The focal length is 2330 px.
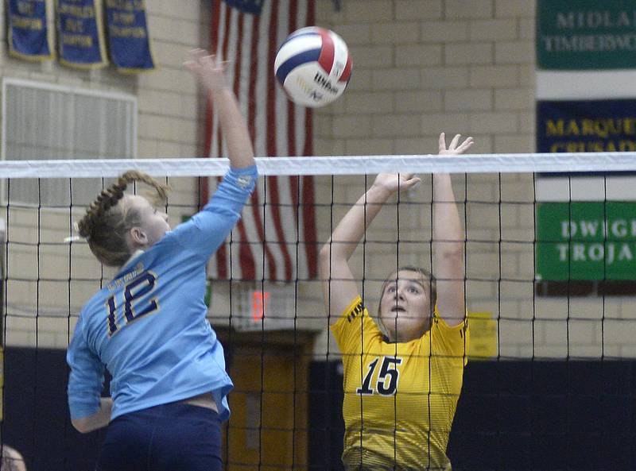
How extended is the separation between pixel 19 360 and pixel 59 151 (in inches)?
72.5

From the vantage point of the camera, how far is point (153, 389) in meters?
6.26

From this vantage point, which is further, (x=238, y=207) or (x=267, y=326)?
(x=267, y=326)

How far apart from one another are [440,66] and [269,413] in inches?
141

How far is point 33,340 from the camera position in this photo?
1826cm

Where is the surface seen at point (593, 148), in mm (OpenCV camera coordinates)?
(2487, -782, 20987)

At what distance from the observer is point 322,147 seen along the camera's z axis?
71.3 feet

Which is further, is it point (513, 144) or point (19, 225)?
point (513, 144)

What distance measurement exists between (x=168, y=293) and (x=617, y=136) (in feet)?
48.8

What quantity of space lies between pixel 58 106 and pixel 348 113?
3829 millimetres

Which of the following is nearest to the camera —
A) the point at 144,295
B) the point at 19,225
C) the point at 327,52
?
the point at 144,295

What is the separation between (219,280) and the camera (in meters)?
20.4

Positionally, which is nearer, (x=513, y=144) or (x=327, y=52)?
(x=327, y=52)

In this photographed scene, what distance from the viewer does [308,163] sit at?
28.7ft

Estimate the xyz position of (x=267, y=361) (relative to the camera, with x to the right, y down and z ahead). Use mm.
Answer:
(-467, 1168, 21488)

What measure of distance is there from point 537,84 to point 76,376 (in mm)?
14732

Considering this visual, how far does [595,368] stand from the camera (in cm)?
2006

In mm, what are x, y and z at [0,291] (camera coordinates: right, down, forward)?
(-2351, 418, 17211)

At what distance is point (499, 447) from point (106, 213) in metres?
13.5

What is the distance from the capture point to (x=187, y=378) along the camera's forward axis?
6272mm

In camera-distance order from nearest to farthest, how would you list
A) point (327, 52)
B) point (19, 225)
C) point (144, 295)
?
point (144, 295) → point (327, 52) → point (19, 225)

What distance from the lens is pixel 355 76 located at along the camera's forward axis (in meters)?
21.8

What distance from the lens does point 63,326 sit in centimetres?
1849
